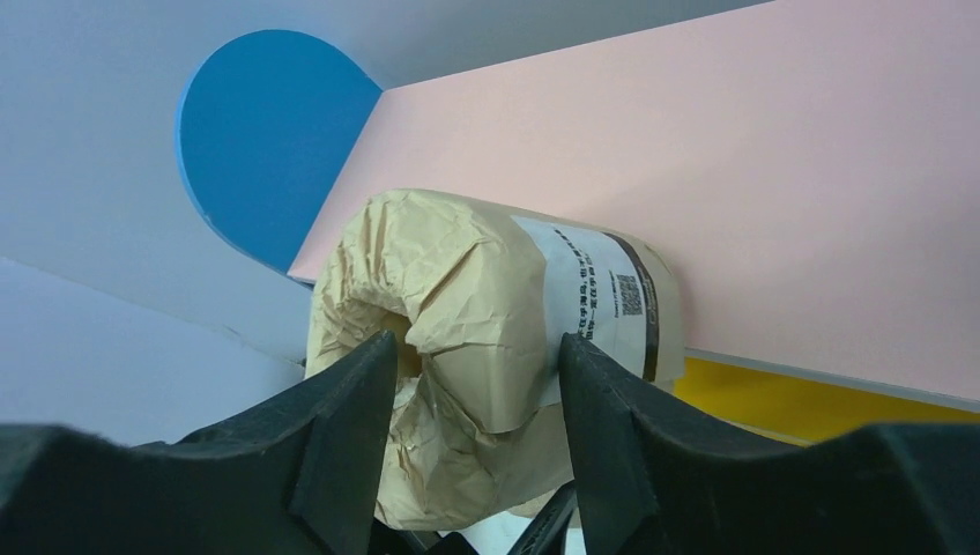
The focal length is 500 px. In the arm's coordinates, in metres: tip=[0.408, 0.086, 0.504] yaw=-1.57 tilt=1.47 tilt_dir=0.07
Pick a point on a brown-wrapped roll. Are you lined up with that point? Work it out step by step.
Brown-wrapped roll: at (462, 312)
Where the gripper would land if lowered vertically: (475, 338)
Error right in the picture: about 0.011 m, ignoring height (the point only appears left of the landing spot because of the viewpoint)
Error up in the picture: about -0.005 m, ignoring height (the point only appears above the landing spot because of the viewpoint)
Picture right, in the arm's axes = (cos(yaw), sin(yaw)) = (cos(-1.57), sin(-1.57)) = (0.001, -1.000)
Picture up, in the arm's axes = (-sin(yaw), cos(yaw)) = (1.000, 0.001)
Move = error right * picture right + error up * picture up = 0.011 * (0.001, -1.000) + (-0.005) * (1.000, 0.001) = (-0.005, -0.011) m
New position = tip + move = (0.408, 0.086) + (-0.005, -0.011) = (0.403, 0.075) m
Length of the move = sqrt((-0.005)^2 + (-0.011)^2) = 0.012 m
Lined up (within 0.02 m)? 0.012 < 0.02, so yes
